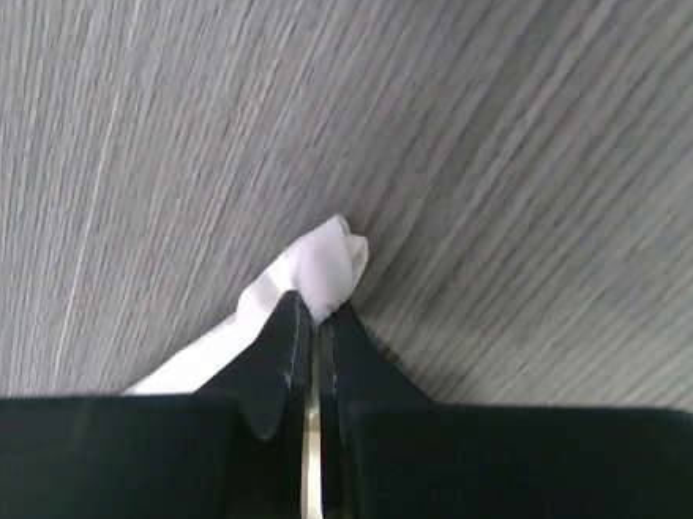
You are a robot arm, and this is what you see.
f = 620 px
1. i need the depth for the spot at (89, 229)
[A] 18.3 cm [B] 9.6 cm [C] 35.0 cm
A
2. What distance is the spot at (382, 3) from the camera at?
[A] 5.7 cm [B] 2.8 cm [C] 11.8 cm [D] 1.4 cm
C
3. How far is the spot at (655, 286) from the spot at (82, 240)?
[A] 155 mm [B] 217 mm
A
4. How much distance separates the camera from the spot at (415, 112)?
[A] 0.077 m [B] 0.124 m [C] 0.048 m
B
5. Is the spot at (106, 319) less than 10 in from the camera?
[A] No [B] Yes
B
